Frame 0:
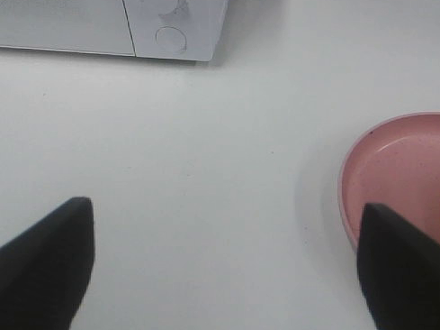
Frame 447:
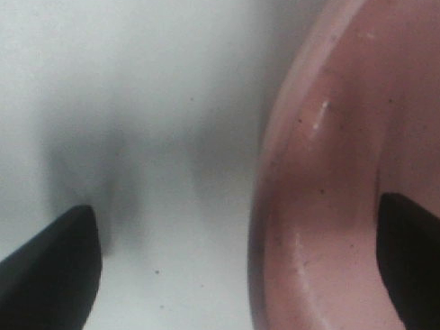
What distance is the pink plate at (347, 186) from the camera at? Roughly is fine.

Roughly 116 millimeters.

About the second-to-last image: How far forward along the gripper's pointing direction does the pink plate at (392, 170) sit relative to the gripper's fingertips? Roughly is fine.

Roughly 270 millimeters.

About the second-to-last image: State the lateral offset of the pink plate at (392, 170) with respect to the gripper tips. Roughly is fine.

156 millimeters right.

